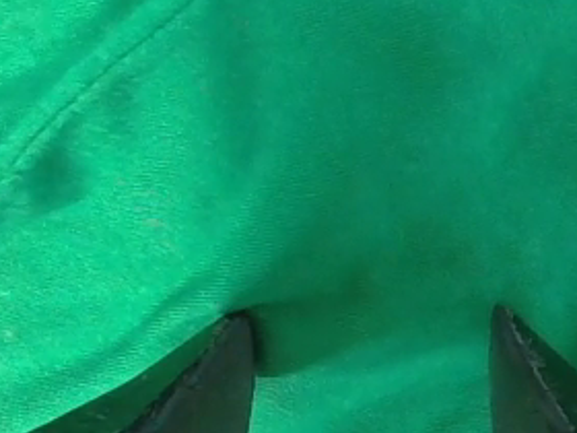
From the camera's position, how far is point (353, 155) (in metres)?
0.13

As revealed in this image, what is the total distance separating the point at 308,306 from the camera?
0.15 meters

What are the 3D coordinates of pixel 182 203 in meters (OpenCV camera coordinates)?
(-0.018, -0.002, 0.142)

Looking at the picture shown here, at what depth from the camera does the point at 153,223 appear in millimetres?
145

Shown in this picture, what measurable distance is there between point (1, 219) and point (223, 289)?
0.04 metres

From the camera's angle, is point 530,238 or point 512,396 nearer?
point 512,396

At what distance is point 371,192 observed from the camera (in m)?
0.14

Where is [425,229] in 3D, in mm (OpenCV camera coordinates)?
(24, 2, 139)

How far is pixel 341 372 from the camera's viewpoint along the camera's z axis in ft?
0.51

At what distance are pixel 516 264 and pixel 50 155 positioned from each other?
8.2 centimetres

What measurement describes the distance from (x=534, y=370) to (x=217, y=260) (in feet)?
0.20

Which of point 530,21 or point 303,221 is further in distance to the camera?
point 303,221

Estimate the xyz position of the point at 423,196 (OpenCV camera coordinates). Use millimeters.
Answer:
(23, -3, 137)

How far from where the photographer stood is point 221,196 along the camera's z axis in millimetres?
141

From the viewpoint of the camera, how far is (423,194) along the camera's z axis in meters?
0.14

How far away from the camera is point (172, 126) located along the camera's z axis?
0.14 metres

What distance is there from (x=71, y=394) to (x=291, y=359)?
0.146ft

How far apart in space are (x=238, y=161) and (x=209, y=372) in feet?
0.12

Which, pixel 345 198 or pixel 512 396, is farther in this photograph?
pixel 345 198

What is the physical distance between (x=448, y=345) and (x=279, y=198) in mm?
42

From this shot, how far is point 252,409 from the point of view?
162 mm
